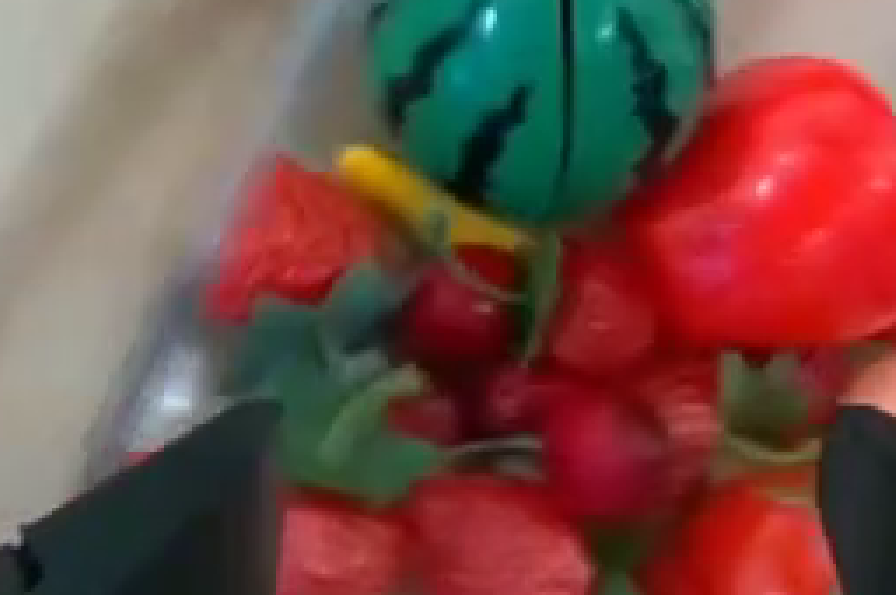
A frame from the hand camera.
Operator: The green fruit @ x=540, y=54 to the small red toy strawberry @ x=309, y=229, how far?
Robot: Around 4.6 cm, point to point.
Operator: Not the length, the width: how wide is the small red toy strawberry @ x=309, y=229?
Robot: Just about 2.0 cm.
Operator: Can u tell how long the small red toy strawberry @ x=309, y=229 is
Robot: Somewhere around 3.0 cm.
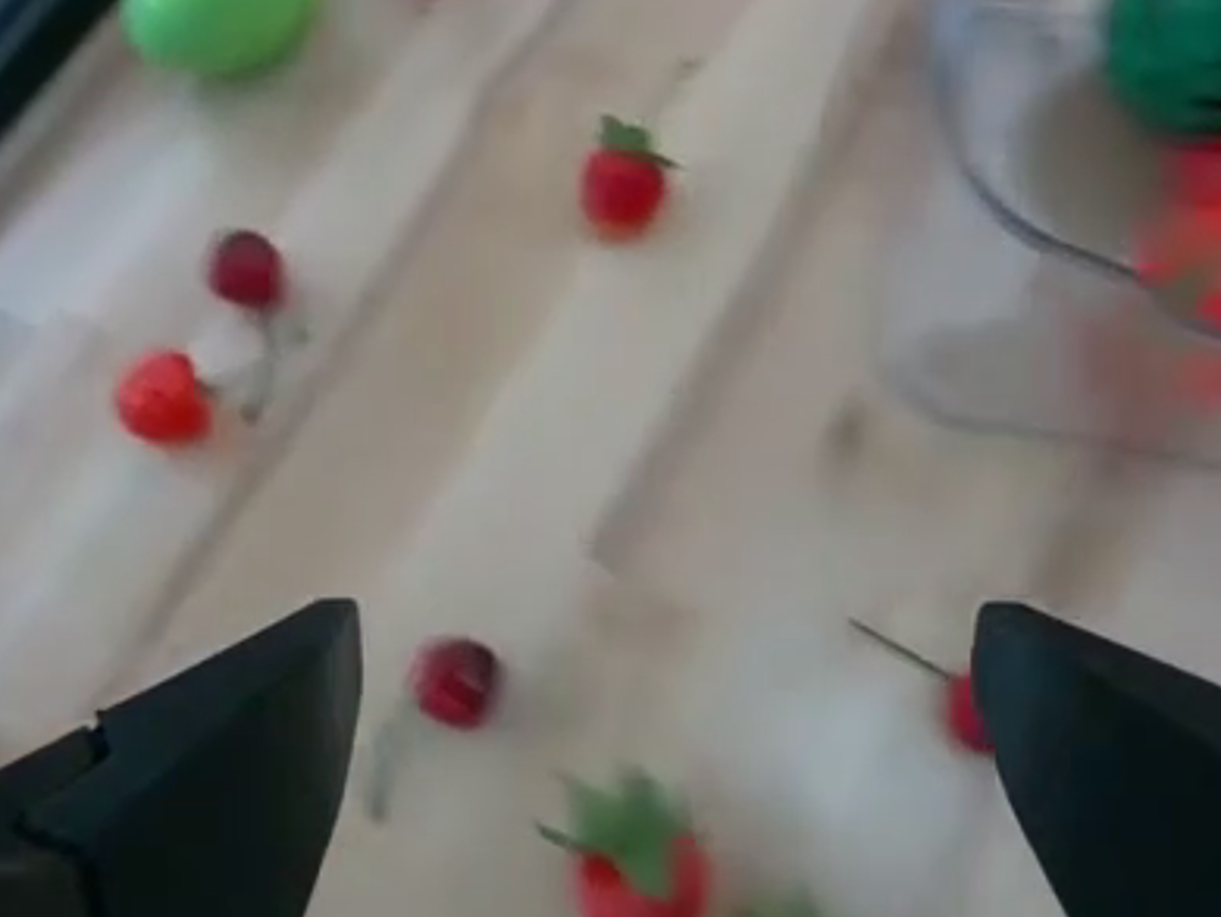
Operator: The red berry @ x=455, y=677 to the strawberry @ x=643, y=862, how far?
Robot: Around 6.3 cm, point to point.
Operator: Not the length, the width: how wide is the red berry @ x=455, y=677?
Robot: Just about 2.0 cm.
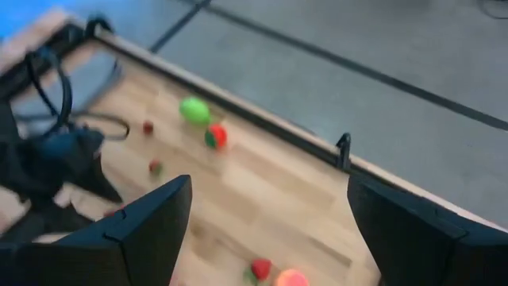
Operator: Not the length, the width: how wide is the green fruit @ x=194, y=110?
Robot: Just about 6.0 cm.
